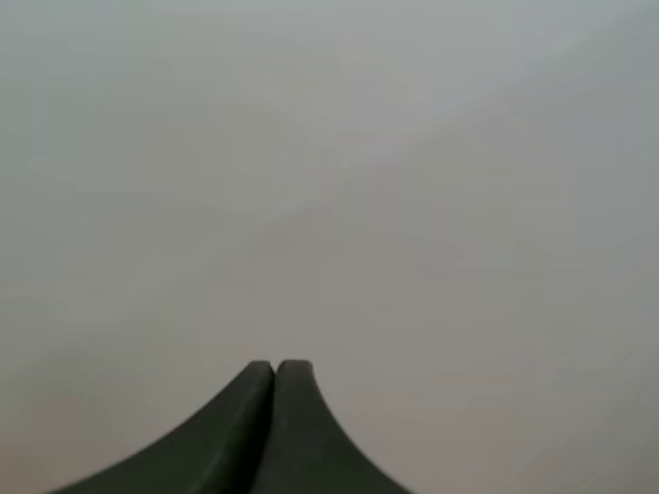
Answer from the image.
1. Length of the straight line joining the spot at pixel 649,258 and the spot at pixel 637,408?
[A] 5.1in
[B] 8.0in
[A]
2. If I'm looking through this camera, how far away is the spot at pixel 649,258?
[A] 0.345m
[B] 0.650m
[A]
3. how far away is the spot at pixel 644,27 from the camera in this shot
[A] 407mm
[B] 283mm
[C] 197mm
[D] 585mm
[B]
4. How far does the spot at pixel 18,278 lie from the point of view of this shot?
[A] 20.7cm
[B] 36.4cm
[B]
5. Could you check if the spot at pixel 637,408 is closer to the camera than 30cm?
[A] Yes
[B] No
[B]
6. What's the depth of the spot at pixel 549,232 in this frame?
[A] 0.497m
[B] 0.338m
[B]
